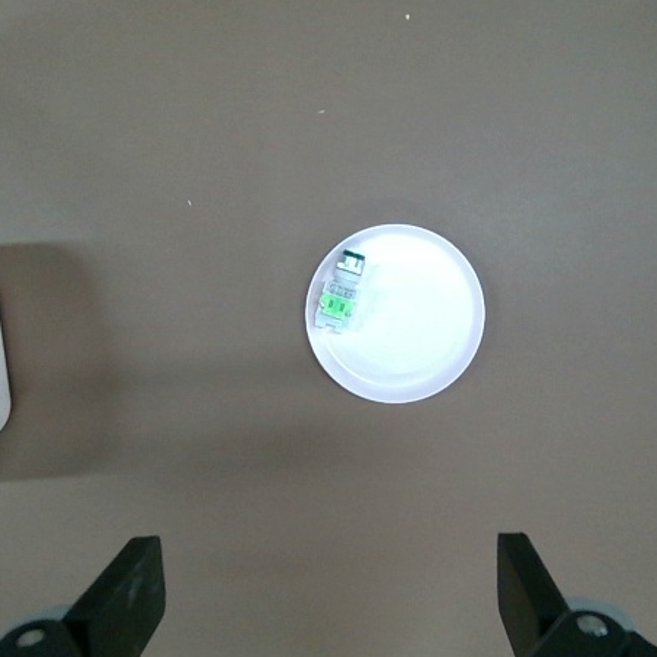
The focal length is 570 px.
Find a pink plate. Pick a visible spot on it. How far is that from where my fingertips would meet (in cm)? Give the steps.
Where the fingertips would meet: at (331, 544), depth ≈ 16.4 cm
Pink plate: at (396, 316), depth ≈ 60.0 cm
Ahead = object depth - fingertip depth = 60.0 - 16.4 = 43.6 cm
Right of the fingertips ≈ 4.0 cm
Down from the fingertips ≈ -8.3 cm
Distance = √(ahead² + right² + down²) = √(43.6² + 4.0² + (-8.3)²) = 44.6 cm
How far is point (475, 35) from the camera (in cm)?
57.3
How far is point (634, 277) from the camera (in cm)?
59.1
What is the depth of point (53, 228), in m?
0.601
